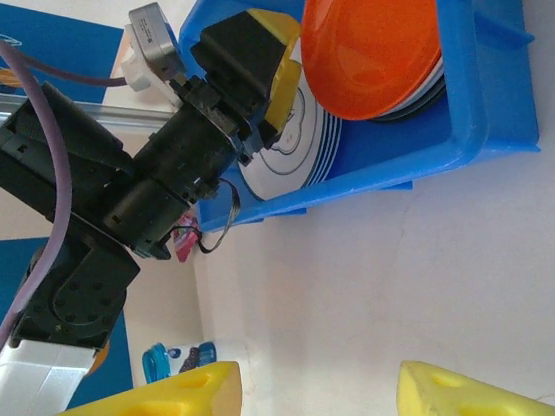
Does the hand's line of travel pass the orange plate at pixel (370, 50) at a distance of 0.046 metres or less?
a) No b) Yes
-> a
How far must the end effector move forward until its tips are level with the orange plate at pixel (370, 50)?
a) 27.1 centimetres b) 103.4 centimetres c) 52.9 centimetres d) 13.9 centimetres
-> a
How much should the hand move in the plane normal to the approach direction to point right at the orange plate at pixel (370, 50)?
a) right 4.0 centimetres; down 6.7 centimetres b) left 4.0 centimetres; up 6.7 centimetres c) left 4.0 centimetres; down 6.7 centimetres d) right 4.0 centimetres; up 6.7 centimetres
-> d
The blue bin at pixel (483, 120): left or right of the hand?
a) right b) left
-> a
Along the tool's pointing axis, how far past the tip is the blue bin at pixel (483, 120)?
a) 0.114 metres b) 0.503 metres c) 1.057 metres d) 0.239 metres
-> a
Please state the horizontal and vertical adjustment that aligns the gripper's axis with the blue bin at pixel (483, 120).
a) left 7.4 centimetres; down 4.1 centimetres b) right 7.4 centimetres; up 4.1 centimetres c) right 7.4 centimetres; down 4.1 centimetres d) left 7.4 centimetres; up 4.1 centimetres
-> b
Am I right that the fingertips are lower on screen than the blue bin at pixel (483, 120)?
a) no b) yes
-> b
